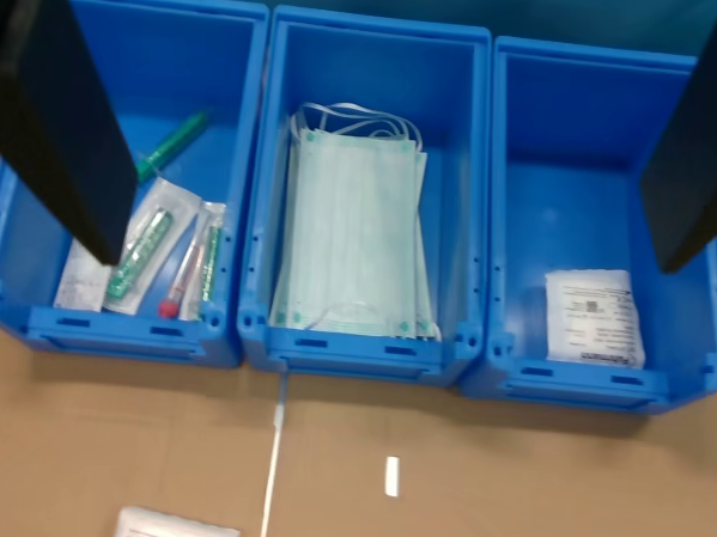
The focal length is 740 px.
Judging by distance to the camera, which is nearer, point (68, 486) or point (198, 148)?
point (68, 486)

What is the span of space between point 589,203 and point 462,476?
0.252 m

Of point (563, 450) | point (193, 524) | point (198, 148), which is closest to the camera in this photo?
point (193, 524)

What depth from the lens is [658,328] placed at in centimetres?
52.6

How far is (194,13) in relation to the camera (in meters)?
0.506

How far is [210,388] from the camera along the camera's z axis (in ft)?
1.749

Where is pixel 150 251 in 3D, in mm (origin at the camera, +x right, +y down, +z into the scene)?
(-156, -13, 558)

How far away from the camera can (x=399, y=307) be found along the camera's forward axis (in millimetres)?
542

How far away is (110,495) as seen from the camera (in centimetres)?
49.2

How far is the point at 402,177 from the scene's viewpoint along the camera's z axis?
23.31 inches

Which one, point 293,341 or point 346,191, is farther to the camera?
point 346,191

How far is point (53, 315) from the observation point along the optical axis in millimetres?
489

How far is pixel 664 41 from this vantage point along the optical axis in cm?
68.5

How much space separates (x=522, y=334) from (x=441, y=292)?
6.9cm

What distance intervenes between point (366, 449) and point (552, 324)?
161 mm

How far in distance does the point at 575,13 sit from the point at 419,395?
1.232 feet

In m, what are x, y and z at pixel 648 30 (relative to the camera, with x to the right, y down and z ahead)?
(0.263, -0.217, 0.675)

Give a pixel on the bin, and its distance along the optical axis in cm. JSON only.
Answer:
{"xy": [599, 144], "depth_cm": 60.2}
